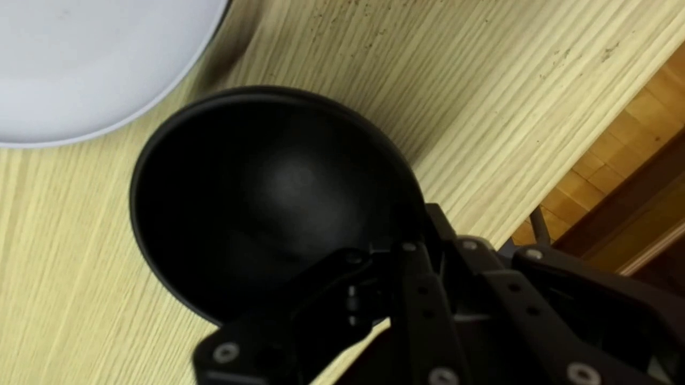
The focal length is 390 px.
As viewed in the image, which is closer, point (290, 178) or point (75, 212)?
point (290, 178)

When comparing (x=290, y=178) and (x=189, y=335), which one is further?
(x=189, y=335)

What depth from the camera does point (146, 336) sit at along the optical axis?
292mm

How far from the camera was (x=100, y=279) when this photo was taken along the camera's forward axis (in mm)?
268

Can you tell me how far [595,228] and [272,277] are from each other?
105.2 centimetres

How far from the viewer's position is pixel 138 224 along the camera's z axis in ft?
0.536

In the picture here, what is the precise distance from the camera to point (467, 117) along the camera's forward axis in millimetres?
210

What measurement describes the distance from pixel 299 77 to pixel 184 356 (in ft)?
0.770

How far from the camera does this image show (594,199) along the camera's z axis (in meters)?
1.037

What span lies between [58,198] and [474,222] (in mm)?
256

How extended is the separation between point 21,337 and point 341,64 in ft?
1.038

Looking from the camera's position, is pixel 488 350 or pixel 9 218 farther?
pixel 9 218

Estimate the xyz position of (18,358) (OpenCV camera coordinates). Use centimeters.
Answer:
(-25.8, 13.4, 30.7)

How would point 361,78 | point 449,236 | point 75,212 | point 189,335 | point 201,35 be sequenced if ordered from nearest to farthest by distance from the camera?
point 449,236 → point 201,35 → point 361,78 → point 75,212 → point 189,335

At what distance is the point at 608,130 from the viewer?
0.954 metres

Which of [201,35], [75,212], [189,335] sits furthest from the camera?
[189,335]

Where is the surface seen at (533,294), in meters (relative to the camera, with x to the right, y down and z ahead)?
(0.044, 0.025, 0.093)

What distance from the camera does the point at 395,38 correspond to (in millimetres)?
193

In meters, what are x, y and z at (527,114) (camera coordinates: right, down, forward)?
(0.097, -0.040, 0.209)

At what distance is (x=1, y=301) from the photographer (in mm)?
280

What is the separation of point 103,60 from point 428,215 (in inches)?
6.98

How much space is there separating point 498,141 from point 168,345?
0.275 metres

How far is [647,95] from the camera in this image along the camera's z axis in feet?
3.009
